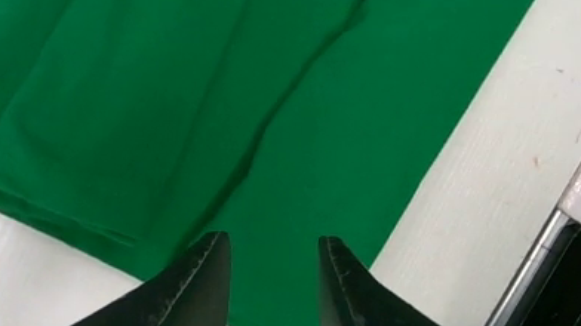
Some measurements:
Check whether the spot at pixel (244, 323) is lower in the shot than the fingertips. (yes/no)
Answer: Yes.
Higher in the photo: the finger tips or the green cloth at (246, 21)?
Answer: The green cloth at (246, 21).
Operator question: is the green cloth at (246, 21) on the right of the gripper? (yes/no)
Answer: No.
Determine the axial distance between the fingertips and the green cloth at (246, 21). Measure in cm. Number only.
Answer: 12.6
